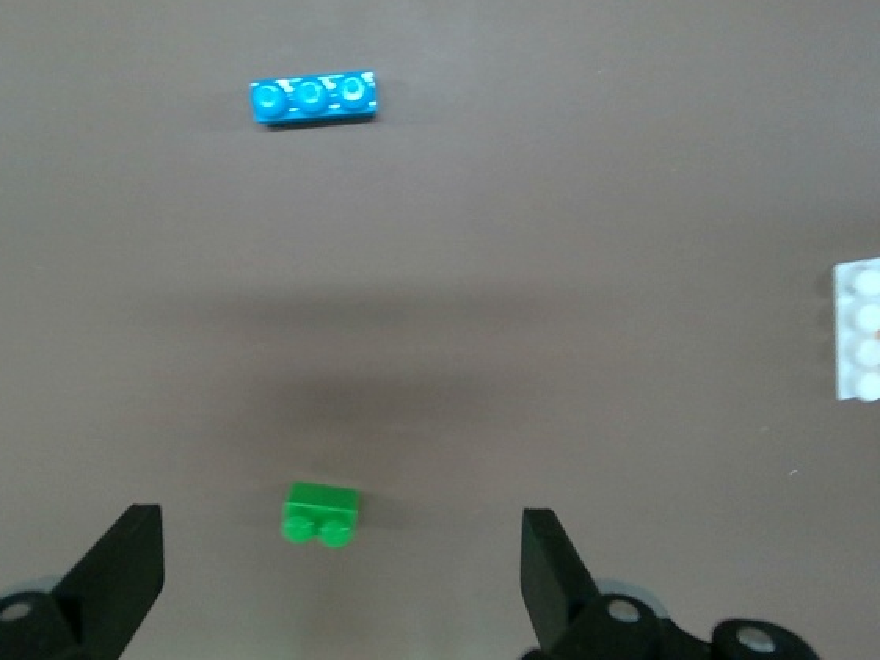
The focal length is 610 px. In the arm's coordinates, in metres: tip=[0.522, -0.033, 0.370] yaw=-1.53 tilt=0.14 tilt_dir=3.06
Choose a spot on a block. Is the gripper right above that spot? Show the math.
Block: at (334, 96)
Spot straight below the gripper: (378, 263)
Gap right in the picture ≈ -0.029 m
Gap up in the picture ≈ 0.137 m
Picture right, in the arm's axes = (cos(yaw), sin(yaw)) = (cos(-1.53), sin(-1.53)) = (0.041, -0.999)
Picture up, in the arm's axes = (-sin(yaw), cos(yaw)) = (0.999, 0.041)
Move = gap right * picture right + gap up * picture up = -0.029 * (0.041, -0.999) + 0.137 * (0.999, 0.041) = (0.136, 0.035) m
Target = tip + move = (0.522, -0.033) + (0.136, 0.035) = (0.658, 0.002) m
Distance to move = sqrt(0.136^2 + 0.035^2) = 0.140 m
Lined up (within 0.02 m)? 0.140 >= 0.02, so no
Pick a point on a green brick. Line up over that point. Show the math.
Green brick: at (320, 511)
Spot straight below the gripper: (378, 263)
Gap right in the picture ≈ -0.053 m
Gap up in the picture ≈ -0.215 m
Picture right, in the arm's axes = (cos(yaw), sin(yaw)) = (cos(-1.53), sin(-1.53)) = (0.041, -0.999)
Picture up, in the arm's axes = (-sin(yaw), cos(yaw)) = (0.999, 0.041)
Move = gap right * picture right + gap up * picture up = -0.053 * (0.041, -0.999) + (-0.215) * (0.999, 0.041) = (-0.217, 0.044) m
Target = tip + move = (0.522, -0.033) + (-0.217, 0.044) = (0.305, 0.011) m
Distance to move = sqrt((-0.217)^2 + 0.044^2) = 0.221 m
Already lined up (within 0.02 m)? 0.221 >= 0.02, so no
